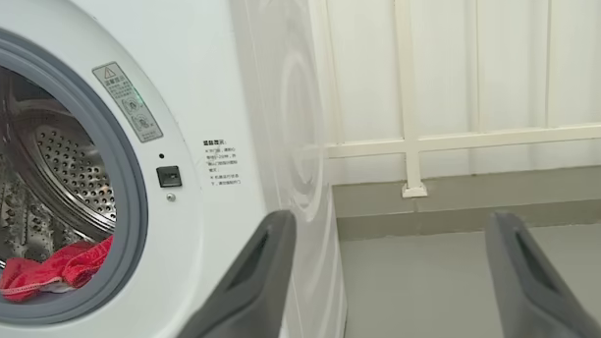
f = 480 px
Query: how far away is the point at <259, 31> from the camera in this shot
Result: It's about 21 inches away.
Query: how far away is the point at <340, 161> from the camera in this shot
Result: It's about 63 inches away.
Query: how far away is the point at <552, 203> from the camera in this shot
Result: It's about 49 inches away.
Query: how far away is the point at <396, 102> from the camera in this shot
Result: It's about 60 inches away.
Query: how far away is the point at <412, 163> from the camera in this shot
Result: It's about 57 inches away.
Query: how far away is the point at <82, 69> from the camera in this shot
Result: It's about 20 inches away.
